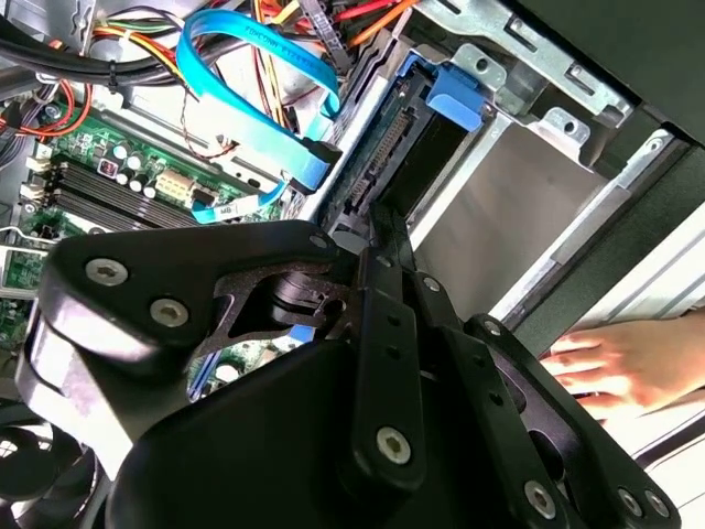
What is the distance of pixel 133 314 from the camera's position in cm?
6.7

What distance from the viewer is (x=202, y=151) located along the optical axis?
283mm

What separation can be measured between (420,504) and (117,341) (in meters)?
0.052

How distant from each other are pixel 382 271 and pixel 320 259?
1.9cm

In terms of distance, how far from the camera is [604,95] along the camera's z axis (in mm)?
122

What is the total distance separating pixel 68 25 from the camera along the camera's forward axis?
20.1 centimetres

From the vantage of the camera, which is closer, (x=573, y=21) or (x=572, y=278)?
(x=573, y=21)

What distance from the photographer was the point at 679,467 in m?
0.485

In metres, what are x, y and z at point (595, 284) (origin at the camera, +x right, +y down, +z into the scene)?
(0.085, 0.008, 0.151)

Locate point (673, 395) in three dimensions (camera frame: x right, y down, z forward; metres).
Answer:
(0.282, 0.116, 0.376)

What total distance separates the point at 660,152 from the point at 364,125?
93mm

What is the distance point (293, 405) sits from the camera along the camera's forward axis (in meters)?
0.072

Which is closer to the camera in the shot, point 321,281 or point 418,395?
point 418,395

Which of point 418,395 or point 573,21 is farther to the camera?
point 573,21

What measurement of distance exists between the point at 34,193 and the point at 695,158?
330 mm

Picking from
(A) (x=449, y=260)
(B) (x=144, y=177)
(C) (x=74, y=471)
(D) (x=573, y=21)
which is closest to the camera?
(D) (x=573, y=21)

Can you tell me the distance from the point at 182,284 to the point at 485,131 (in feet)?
0.357

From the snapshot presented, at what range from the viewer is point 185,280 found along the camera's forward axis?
7.9cm

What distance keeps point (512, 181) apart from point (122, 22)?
0.727ft

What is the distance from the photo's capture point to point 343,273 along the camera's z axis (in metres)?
0.119

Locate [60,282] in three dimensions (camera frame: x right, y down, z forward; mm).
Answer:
(-45, 3, 66)

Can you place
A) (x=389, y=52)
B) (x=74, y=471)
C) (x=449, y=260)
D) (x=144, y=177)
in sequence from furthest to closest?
(x=74, y=471) → (x=144, y=177) → (x=449, y=260) → (x=389, y=52)

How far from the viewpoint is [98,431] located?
0.068m
